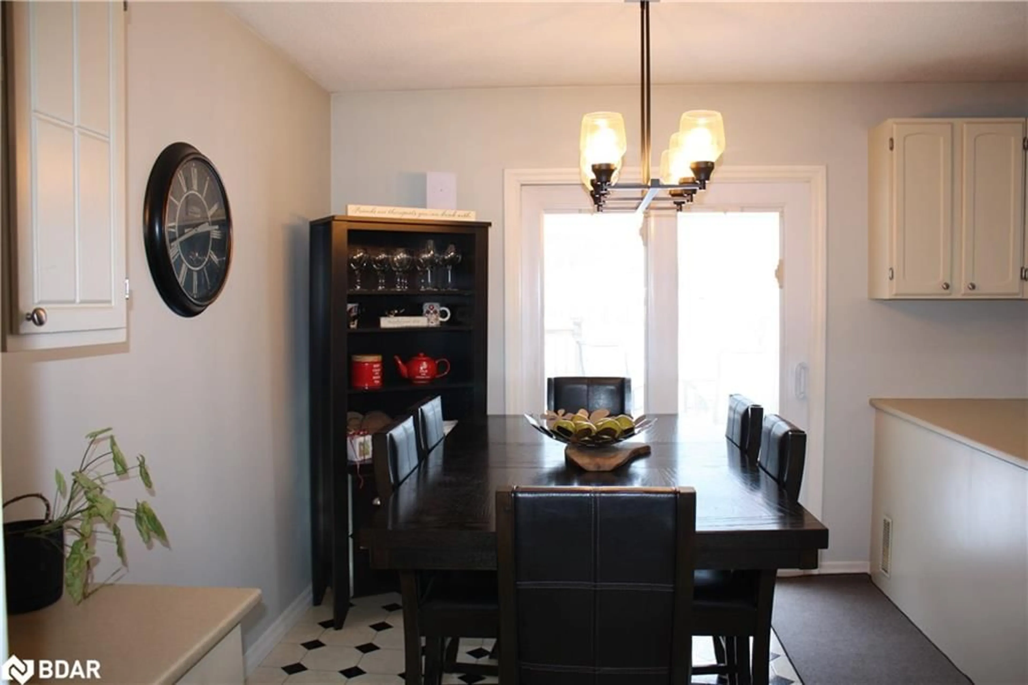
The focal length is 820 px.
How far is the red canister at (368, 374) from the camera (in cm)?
375.6
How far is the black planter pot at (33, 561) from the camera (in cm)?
150.5
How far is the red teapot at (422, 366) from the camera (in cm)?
386.9
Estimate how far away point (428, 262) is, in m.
3.838
